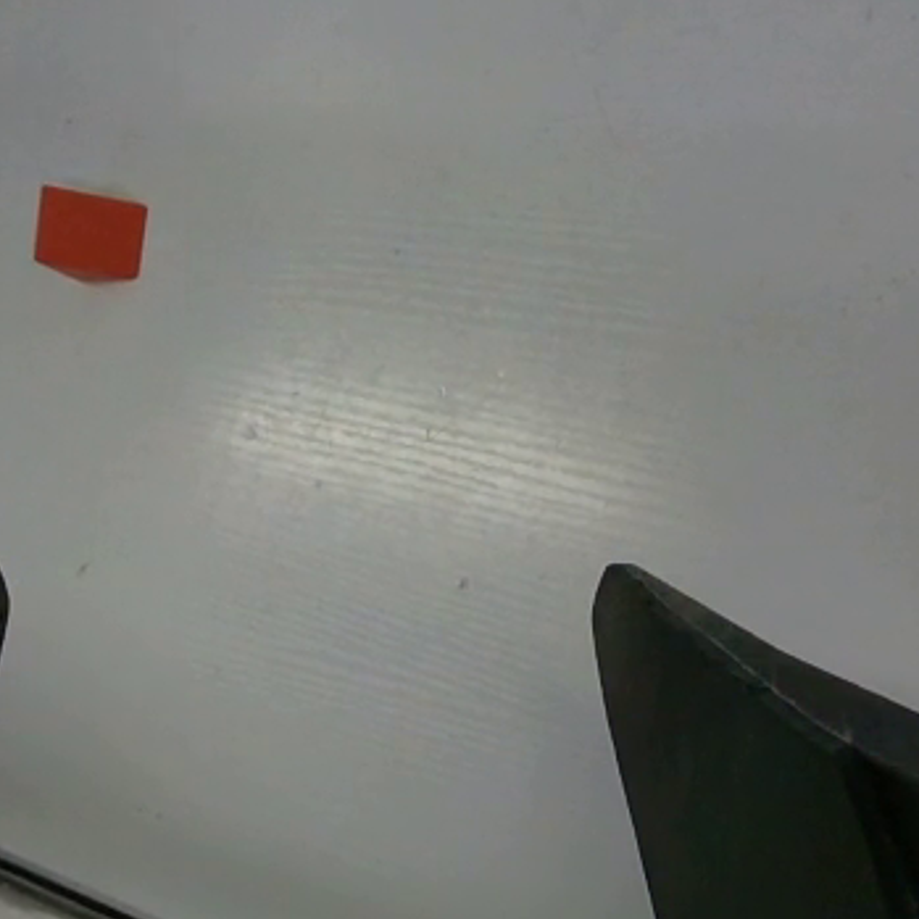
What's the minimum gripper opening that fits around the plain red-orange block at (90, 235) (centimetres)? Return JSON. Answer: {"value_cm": 3.9}
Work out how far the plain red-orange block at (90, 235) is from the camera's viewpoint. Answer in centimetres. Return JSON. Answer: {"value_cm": 38.3}
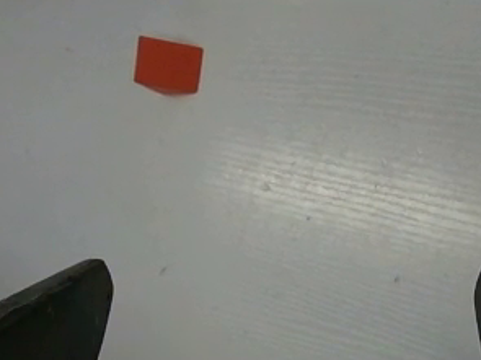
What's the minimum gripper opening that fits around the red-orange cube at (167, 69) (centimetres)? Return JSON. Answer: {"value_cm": 3.8}
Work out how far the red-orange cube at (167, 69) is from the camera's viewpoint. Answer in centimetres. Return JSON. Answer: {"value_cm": 38.4}
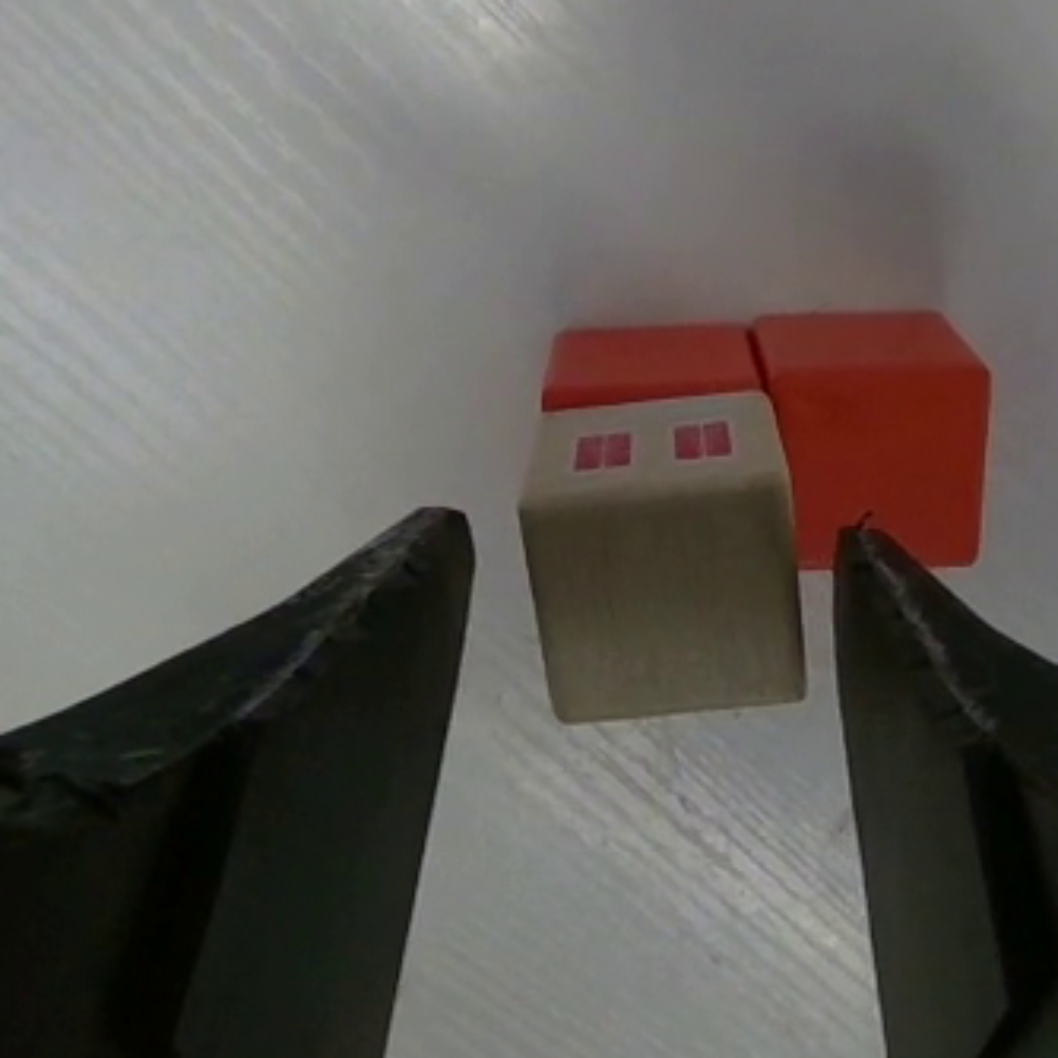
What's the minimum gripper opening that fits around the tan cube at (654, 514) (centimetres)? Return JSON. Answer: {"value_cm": 2.9}
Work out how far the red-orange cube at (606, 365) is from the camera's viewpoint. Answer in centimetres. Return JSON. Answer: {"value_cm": 17.2}
